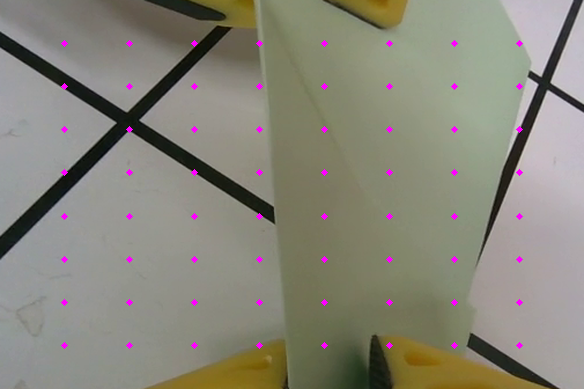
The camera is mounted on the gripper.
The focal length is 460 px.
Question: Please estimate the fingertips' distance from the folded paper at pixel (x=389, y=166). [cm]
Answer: 4.7 cm

